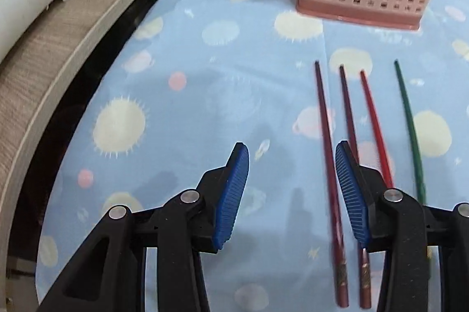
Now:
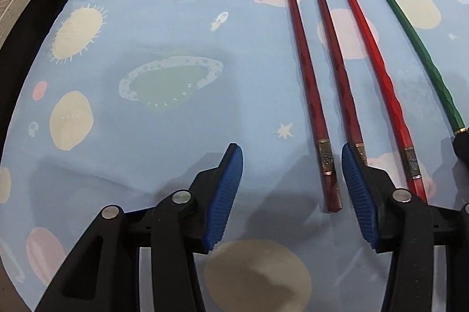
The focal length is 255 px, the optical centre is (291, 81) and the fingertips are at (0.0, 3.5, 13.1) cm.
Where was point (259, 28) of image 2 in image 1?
[297, 161]
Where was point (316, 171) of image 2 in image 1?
[333, 282]
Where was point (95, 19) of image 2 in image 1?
[137, 117]
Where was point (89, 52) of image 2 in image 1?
[135, 155]
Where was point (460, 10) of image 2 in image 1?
out of view
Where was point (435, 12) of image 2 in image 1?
[447, 136]
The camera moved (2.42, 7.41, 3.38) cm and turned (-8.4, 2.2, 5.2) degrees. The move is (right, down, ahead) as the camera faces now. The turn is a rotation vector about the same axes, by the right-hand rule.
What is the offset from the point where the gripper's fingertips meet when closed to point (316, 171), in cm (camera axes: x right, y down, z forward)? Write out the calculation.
Same point in image 1: (333, 282)
Lens distortion: too large to triangulate
Depth by eye ≈ 13.1 cm
Right of the camera ≈ 1.4 cm
Down from the camera ≈ 4.9 cm
Offset = (right, down, depth) − fingertips = (1.4, 4.9, 13.1) − (0.0, 3.5, 13.1) = (1.4, 1.4, 0.0) cm
Would the fingertips close on that exact spot? maybe
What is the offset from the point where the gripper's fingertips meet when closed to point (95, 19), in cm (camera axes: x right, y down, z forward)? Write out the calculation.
Same point in image 1: (137, 117)
Lens distortion: too large to triangulate
Depth by eye ≈ 17.6 cm
Right of the camera ≈ -17.9 cm
Down from the camera ≈ -5.6 cm
Offset = (right, down, depth) − fingertips = (-17.9, -5.6, 17.6) − (0.0, 3.5, 13.1) = (-17.9, -9.1, 4.5) cm
Would the fingertips close on that exact spot? no
